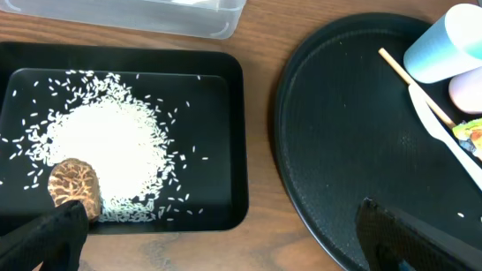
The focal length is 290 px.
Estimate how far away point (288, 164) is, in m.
0.33
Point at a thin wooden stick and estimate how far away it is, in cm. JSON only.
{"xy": [392, 62], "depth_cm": 38.9}
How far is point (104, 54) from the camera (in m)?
0.32
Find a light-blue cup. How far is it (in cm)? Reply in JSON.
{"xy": [455, 47], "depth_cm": 31.3}
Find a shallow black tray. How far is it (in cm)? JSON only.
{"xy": [357, 148], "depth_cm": 34.5}
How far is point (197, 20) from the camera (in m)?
0.33
